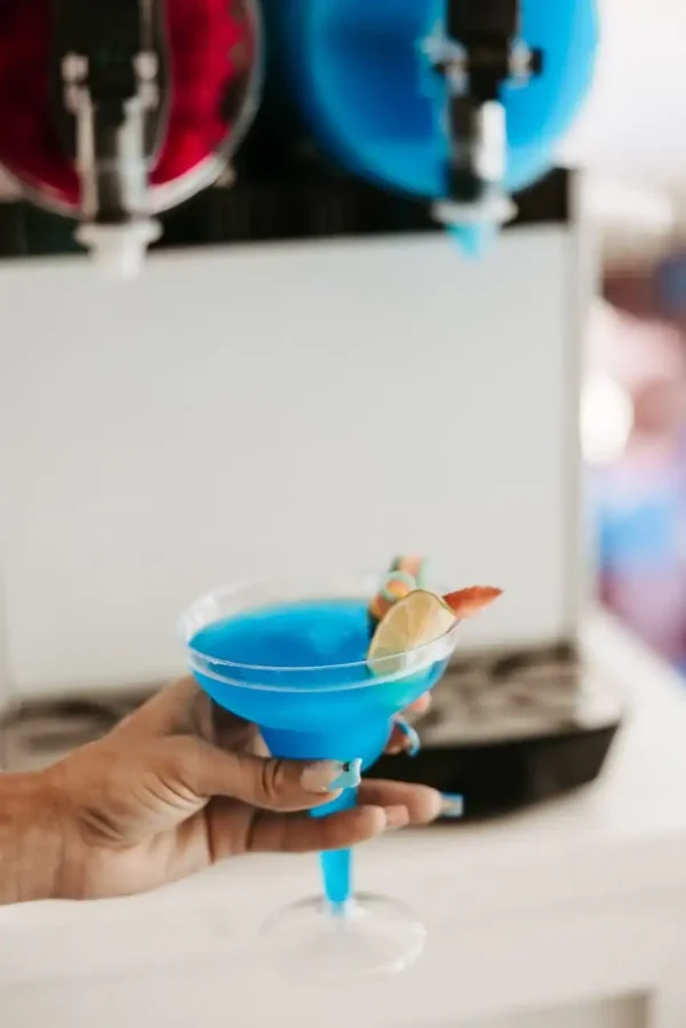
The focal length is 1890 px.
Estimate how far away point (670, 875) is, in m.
0.862
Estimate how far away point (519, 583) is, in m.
1.013
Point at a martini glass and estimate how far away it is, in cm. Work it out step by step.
Position in the image: (319, 718)
Endpoints: (288, 581), (364, 975)
Apparent size = √((364 - 288)² + (975 - 581)²) = 401 px
Real size ≈ 16.7 cm
Distance from the camera = focal length × real size / apparent size = 1890 × 16.7 / 401 = 78.7 cm
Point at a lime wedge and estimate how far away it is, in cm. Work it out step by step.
Position in the image: (408, 631)
Endpoints: (371, 670), (440, 598)
Apparent size = √((440 - 371)² + (670 - 598)²) = 100 px
Real size ≈ 3.8 cm
Distance from the camera = focal length × real size / apparent size = 1890 × 3.8 / 100 = 71.8 cm
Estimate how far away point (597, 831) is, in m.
0.864
